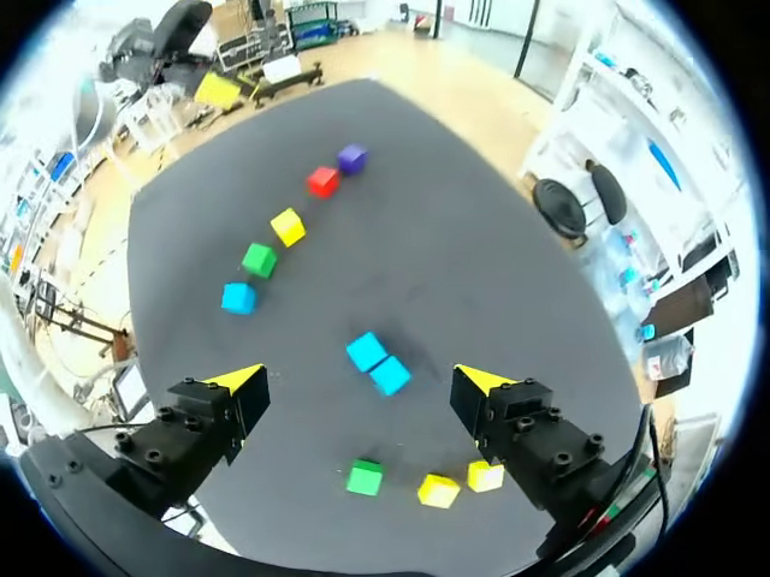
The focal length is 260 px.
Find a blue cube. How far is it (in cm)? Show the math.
Location: (365, 351)
Opposite edges: (352, 361), (379, 343)
Apparent size = sqrt((379 - 352)^2 + (361 - 343)^2) = 32 px
Physical size: about 3.3 cm
Depth = focal length * physical size / apparent size = 260 * 3.3 / 32 = 26.8 cm
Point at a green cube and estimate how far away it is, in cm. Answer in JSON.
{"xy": [365, 480], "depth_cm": 19.7}
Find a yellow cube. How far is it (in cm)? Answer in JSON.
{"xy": [286, 225], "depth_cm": 30.5}
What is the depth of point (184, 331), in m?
0.283
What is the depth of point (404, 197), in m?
0.354
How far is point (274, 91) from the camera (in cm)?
162.6
